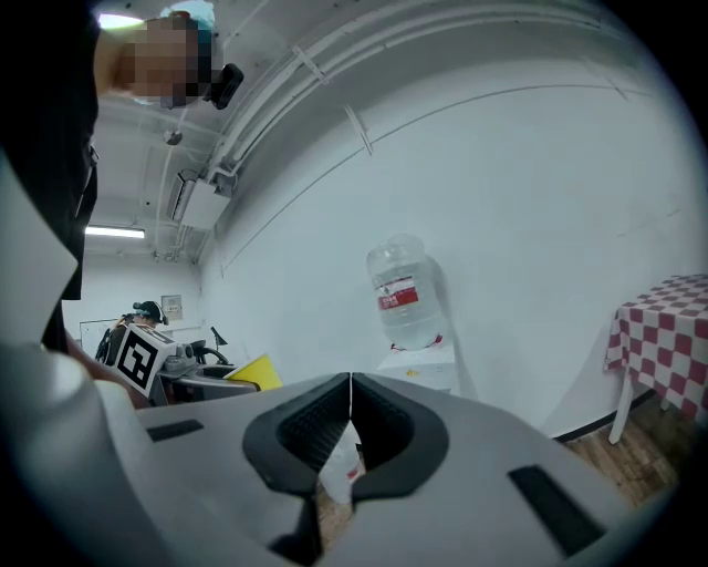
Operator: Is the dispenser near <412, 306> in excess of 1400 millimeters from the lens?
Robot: no
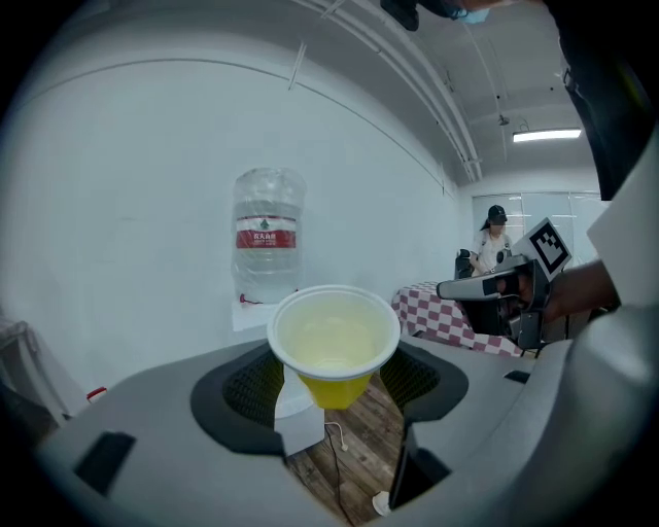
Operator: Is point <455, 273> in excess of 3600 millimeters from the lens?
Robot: no
